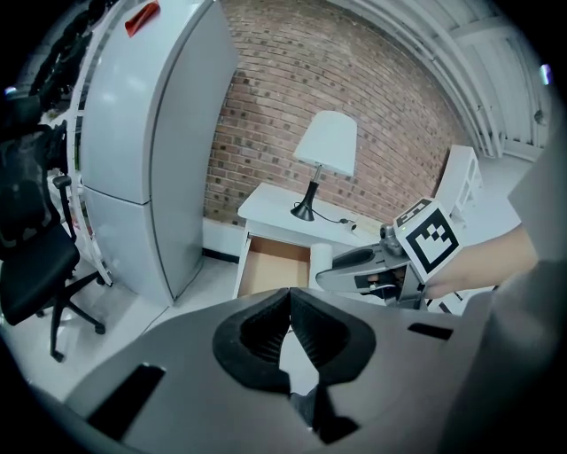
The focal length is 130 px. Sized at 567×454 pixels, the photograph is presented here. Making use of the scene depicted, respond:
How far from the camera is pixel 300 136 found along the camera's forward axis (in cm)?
81.1

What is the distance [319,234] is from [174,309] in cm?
98.4

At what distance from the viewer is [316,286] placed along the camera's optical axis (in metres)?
0.183

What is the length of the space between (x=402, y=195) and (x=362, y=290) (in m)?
1.454

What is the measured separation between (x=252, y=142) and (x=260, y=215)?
0.664m

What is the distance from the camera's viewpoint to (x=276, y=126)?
76.7cm

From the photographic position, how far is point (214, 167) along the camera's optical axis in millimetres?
842

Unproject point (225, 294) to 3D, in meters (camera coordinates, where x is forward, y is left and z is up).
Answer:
(0.872, 0.451, -0.513)

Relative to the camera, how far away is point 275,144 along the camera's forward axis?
2.701 ft

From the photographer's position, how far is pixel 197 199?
2.528 feet

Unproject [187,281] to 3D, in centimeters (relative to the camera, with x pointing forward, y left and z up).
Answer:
(81.3, 73.2, -41.5)

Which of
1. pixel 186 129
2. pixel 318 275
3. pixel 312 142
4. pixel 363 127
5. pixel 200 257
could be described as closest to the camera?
pixel 318 275

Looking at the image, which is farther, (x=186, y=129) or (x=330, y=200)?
(x=330, y=200)

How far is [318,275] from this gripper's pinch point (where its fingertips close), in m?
0.083

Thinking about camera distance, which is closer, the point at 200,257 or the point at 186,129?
the point at 186,129

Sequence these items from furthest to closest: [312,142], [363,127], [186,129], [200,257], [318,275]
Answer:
[200,257], [363,127], [186,129], [312,142], [318,275]

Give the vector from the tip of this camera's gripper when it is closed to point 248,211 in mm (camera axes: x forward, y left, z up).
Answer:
(297, 127, 96)

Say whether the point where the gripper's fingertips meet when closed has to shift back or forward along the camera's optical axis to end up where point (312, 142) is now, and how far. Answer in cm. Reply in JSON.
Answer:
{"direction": "forward", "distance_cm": 24.8}

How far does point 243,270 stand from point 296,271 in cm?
25.8

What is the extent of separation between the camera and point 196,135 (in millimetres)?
518

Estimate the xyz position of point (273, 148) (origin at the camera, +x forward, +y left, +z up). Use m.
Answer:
(0.833, 0.091, 0.520)

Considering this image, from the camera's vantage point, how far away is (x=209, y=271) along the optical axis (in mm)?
979

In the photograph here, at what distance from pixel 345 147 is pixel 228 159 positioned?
788 mm

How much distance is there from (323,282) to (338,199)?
3.227 feet

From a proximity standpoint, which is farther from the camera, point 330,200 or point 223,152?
point 330,200

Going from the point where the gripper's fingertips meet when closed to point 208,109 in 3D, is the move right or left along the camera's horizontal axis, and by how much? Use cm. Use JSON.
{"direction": "left", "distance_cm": 41.8}

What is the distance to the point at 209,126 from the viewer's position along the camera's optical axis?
0.601 metres
